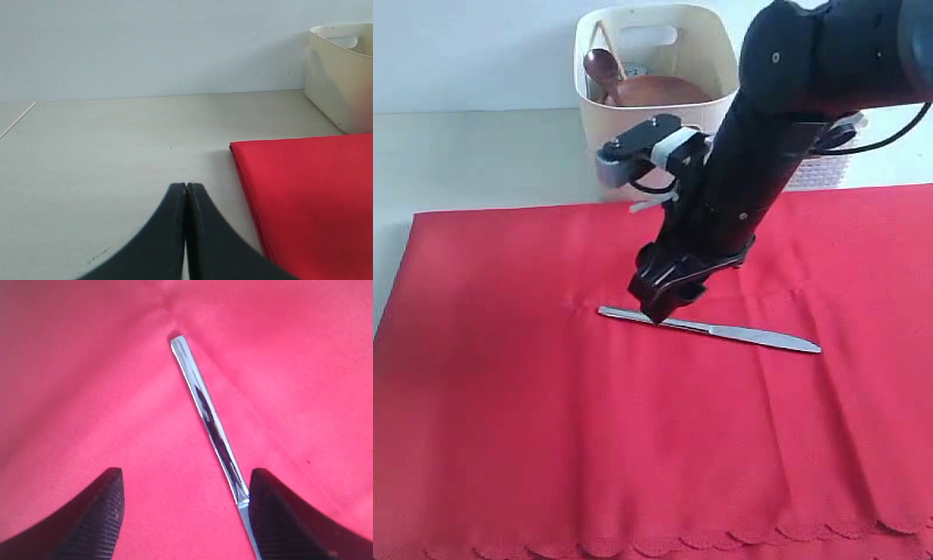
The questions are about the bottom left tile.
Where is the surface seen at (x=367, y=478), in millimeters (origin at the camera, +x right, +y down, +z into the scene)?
(107, 41, 170)

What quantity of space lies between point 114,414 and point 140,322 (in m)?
0.06

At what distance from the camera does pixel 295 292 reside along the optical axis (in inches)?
6.71

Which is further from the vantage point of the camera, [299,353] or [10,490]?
[10,490]

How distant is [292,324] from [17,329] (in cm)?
17.6

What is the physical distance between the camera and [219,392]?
179mm

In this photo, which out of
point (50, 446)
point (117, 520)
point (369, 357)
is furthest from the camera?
point (50, 446)

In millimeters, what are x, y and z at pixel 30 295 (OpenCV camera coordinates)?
(-101, -74, 191)

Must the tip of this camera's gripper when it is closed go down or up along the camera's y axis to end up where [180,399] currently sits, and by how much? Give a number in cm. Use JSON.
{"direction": "up", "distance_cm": 3.8}

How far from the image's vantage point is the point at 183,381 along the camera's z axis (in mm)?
182

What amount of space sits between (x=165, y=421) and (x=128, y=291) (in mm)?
85

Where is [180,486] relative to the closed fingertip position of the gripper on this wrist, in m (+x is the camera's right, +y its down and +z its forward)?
(-0.002, 0.018, 0.065)

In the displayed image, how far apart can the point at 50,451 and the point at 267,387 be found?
0.489 ft

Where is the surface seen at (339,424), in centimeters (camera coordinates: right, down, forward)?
(9.1, 0.9, 17.1)

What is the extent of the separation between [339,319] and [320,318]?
1.0 centimetres

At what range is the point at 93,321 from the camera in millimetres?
186

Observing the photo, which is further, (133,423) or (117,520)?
(133,423)

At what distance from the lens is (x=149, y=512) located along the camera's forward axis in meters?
0.19

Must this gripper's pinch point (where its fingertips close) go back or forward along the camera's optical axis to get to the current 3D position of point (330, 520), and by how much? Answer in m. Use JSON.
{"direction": "back", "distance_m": 0.040}

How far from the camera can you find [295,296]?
0.17 meters

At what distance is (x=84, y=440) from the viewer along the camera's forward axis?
7.55 inches

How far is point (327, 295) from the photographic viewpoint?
0.551 feet

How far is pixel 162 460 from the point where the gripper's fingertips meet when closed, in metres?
0.07

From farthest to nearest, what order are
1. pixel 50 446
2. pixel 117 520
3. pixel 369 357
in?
pixel 50 446 → pixel 369 357 → pixel 117 520

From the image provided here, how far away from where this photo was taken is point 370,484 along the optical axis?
6.69 inches

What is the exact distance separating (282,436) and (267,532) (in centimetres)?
8.7
